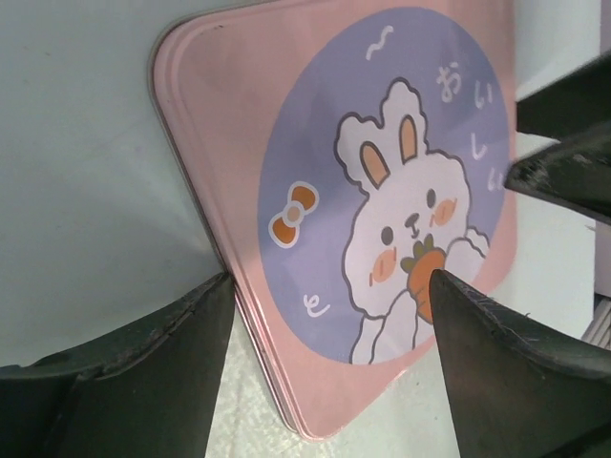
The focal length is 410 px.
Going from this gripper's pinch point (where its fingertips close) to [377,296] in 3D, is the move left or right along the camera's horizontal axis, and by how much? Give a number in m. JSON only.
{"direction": "right", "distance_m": 0.025}

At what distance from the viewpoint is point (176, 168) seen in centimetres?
13.4

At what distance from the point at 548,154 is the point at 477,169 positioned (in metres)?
0.062

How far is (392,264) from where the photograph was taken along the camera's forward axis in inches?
7.56

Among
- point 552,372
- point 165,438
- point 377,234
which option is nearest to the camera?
point 552,372

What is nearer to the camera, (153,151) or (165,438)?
(165,438)

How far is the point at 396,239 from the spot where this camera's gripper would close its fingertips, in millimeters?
55

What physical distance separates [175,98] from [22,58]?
0.120 ft

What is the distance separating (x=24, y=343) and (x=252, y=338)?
73mm

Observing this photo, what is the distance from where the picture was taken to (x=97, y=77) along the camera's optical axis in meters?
0.117

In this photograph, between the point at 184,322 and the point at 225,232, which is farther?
the point at 225,232

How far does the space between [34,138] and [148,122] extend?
0.095 feet

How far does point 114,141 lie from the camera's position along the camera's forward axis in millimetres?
122

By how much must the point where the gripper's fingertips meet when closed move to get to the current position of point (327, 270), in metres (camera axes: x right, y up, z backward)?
(0.000, 0.001, -0.021)

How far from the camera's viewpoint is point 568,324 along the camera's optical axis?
0.406 m

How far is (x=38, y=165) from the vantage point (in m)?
0.113

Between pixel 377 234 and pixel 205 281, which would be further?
pixel 377 234

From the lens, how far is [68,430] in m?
0.060

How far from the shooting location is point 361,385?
0.200 meters

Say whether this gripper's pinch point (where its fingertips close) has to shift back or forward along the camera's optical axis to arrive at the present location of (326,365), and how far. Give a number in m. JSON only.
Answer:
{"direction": "forward", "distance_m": 0.033}

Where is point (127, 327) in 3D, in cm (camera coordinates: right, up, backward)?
(-4.0, -2.2, -9.5)

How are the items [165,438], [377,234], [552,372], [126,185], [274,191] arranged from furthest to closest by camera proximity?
[377,234] → [274,191] → [126,185] → [165,438] → [552,372]

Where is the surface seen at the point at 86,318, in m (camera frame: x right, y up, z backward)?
(-0.066, -0.027, -0.128)

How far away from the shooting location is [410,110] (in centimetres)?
17.9

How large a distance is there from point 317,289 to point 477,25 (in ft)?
0.502

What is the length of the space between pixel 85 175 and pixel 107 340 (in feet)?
0.176

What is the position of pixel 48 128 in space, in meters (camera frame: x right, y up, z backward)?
(-0.067, 0.026, -0.112)
